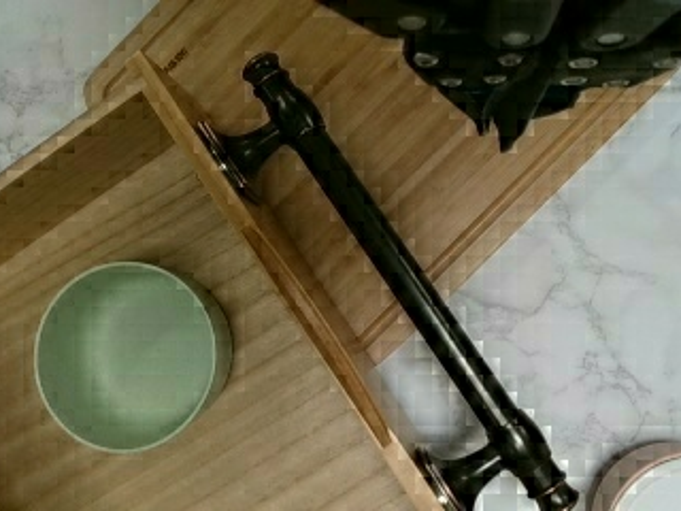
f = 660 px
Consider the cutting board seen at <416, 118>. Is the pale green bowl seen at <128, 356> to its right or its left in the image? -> left
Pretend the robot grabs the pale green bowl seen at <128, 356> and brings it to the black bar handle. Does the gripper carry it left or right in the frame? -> right
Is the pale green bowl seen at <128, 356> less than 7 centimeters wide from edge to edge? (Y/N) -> N
